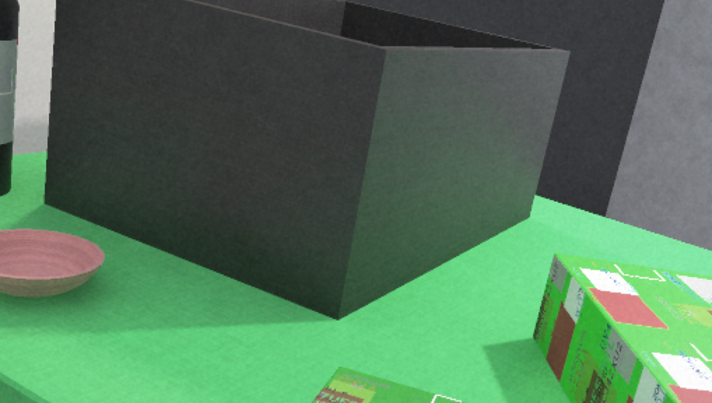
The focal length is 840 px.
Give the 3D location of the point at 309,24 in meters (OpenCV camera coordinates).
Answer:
(-0.046, -0.178, 0.860)

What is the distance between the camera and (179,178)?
1.880 ft

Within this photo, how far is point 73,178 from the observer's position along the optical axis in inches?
24.53

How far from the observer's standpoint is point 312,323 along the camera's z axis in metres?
0.516

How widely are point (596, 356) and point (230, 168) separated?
259 mm

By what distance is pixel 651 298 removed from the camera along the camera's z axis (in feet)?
1.575

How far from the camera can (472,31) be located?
33.10 inches

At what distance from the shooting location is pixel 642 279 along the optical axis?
0.514m

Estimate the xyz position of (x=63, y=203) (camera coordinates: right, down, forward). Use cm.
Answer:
(-21.4, 0.2, 63.2)

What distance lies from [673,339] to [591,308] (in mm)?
51

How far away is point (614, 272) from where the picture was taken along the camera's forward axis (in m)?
0.517

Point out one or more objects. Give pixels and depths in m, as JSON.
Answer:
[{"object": "bowl", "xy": [30, 260], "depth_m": 0.524}]

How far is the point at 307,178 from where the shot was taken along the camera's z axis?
1.712 feet
